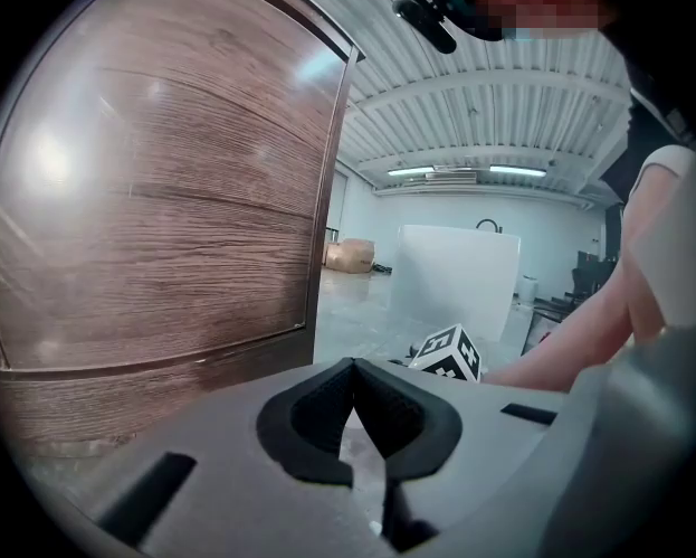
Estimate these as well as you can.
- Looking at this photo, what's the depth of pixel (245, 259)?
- Around 16.0cm
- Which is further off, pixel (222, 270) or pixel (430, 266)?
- Pixel (430, 266)
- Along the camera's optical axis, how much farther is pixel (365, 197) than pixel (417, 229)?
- Around 405.5cm
